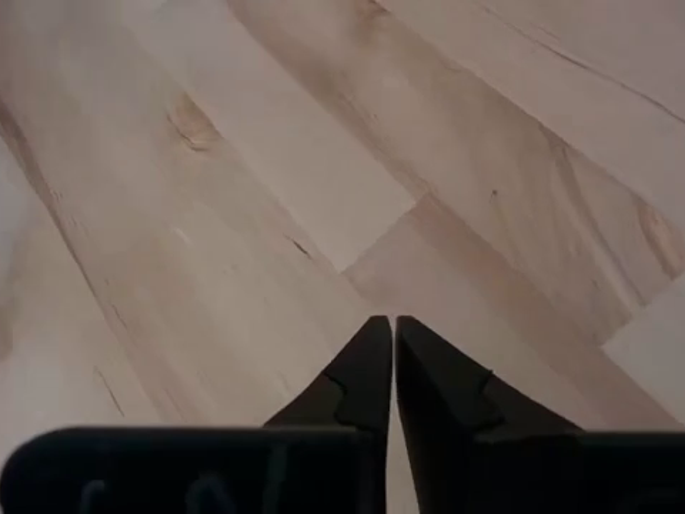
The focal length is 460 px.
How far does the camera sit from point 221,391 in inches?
7.04

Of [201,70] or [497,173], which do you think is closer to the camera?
[497,173]

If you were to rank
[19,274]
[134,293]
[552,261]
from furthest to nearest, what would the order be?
[19,274]
[134,293]
[552,261]

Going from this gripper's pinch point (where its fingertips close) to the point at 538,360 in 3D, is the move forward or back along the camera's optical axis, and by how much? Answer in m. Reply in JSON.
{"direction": "forward", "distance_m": 0.037}

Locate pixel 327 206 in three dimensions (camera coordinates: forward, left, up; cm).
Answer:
(18.7, 0.6, 2.0)

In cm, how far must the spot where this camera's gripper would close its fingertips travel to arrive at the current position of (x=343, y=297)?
6.6

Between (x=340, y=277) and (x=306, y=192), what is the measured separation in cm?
4.0

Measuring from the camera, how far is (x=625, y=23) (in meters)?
0.168

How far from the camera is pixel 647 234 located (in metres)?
0.146

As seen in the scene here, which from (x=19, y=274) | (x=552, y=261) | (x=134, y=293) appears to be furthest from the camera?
(x=19, y=274)

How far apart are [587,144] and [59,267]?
236 millimetres

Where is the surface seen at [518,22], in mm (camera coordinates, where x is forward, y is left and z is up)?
(182, -71, 94)

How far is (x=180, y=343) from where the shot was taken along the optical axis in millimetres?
191

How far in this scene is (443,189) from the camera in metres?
0.173

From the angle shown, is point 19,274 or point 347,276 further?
point 19,274

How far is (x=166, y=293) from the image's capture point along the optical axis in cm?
20.0

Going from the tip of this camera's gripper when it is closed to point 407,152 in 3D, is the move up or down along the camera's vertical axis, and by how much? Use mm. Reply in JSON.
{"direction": "up", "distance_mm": 62}

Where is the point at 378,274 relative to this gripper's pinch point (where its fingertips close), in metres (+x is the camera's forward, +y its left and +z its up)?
(0.063, 0.000, 0.014)

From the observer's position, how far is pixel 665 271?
5.55 inches

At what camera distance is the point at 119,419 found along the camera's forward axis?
0.190 m

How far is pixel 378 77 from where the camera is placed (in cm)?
19.6

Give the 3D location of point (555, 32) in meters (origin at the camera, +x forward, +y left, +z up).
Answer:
(0.176, -0.083, 0.087)

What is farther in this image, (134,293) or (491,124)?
(134,293)

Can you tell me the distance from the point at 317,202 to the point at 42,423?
0.153m

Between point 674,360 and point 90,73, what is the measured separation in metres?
0.299

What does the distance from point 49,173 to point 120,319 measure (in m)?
0.100

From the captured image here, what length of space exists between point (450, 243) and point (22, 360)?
200mm
